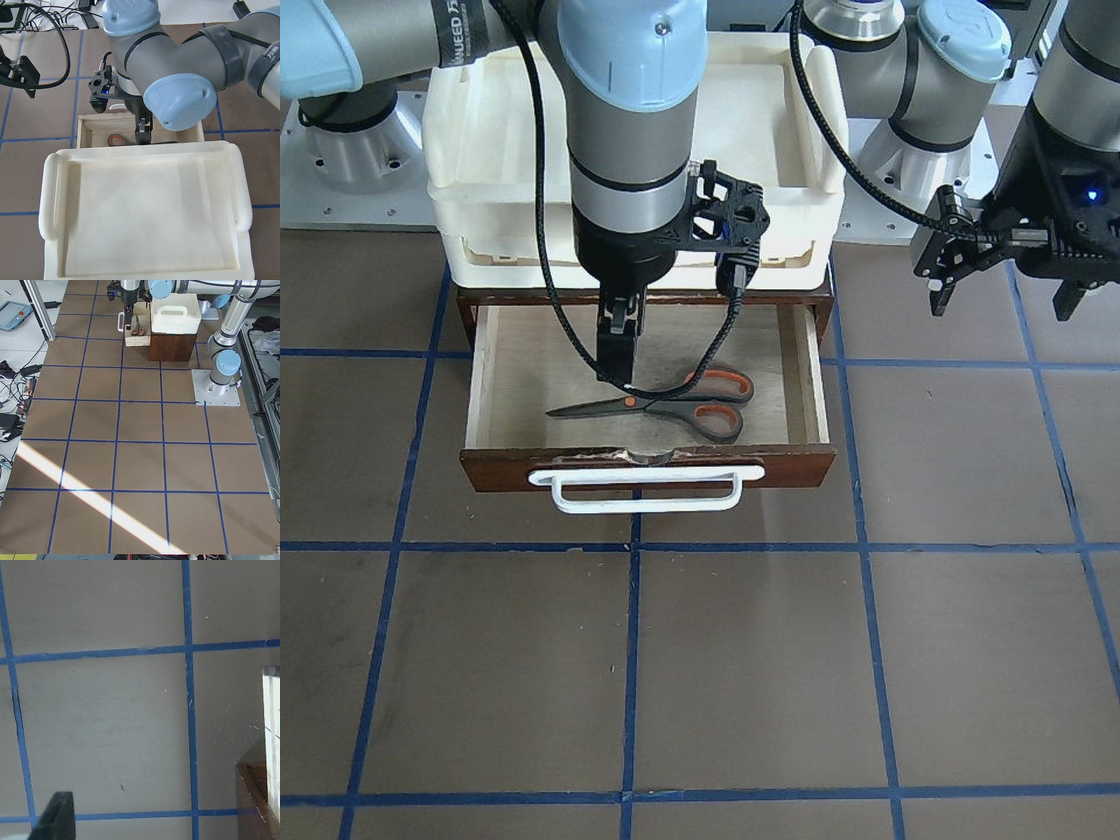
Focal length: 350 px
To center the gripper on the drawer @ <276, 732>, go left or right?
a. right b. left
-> a
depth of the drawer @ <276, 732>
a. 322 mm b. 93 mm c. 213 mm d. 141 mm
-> a
